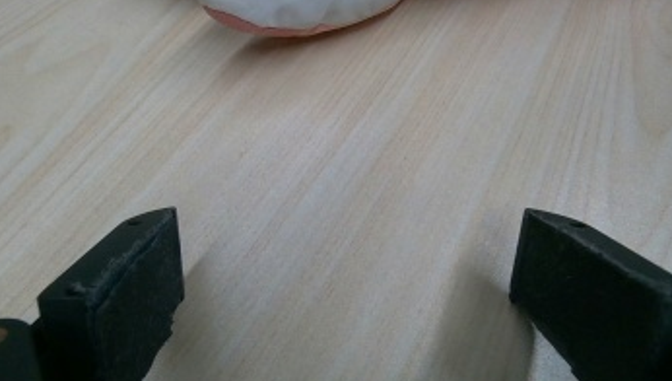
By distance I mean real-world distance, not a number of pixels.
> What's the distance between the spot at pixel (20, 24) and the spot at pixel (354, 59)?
The spot at pixel (20, 24) and the spot at pixel (354, 59) are 4.7 in apart.
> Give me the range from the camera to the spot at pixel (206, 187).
The scene depth at the spot at pixel (206, 187) is 4.6 in.
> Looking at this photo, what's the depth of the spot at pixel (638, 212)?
Along the camera's viewing axis, the spot at pixel (638, 212) is 4.8 in out.
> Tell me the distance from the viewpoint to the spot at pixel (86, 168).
From the viewpoint of this photo, the spot at pixel (86, 168) is 4.6 in away.
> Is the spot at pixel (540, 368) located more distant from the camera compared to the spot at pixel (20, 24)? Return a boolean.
false
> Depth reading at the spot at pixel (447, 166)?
The distance from the camera to the spot at pixel (447, 166) comes out to 4.9 in.
